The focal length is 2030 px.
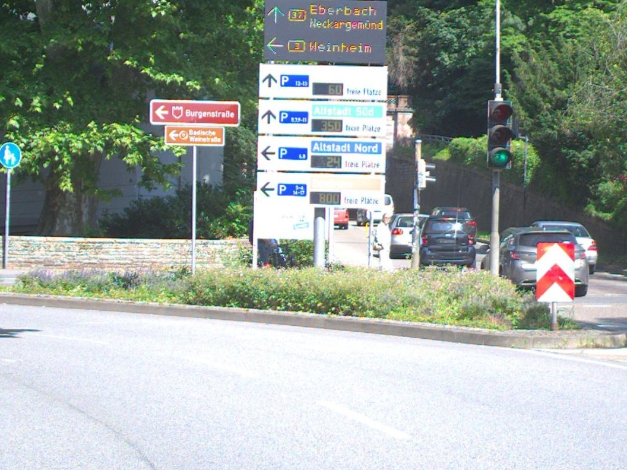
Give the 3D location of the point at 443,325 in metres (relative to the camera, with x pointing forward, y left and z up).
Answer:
(27.19, -1.73, -1.21)

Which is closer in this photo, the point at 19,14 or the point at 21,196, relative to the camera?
the point at 19,14

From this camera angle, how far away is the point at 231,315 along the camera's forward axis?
3156 centimetres

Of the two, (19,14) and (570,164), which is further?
(570,164)

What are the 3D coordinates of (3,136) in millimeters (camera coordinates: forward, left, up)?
(52334, 7945, 2499)

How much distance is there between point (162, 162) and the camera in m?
53.9

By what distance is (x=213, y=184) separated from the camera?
200 feet

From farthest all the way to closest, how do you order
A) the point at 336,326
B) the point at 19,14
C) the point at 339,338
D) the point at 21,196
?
the point at 21,196
the point at 19,14
the point at 336,326
the point at 339,338

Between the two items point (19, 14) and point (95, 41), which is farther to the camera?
point (19, 14)

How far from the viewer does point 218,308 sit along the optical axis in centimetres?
3178

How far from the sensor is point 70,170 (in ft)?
184

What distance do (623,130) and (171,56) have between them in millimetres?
14559

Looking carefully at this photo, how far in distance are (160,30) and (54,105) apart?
4092mm

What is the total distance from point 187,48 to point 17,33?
4.84 m

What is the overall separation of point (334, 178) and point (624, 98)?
25789 millimetres

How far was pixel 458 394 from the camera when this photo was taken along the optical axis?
18.1 meters

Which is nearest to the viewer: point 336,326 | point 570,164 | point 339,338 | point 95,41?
point 339,338

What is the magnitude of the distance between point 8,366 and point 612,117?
38.0m

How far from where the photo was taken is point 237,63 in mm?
53575

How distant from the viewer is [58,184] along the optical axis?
6039 centimetres

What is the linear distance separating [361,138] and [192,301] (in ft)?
12.8

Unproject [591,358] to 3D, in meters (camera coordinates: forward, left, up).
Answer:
(23.24, -3.19, -1.40)

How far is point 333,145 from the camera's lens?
3357cm
